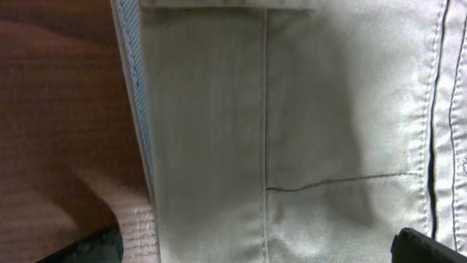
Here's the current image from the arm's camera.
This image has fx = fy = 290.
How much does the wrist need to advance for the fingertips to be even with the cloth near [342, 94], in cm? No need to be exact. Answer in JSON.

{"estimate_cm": 4}

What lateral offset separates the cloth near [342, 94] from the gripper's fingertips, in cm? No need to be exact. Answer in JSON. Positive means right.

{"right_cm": 3}

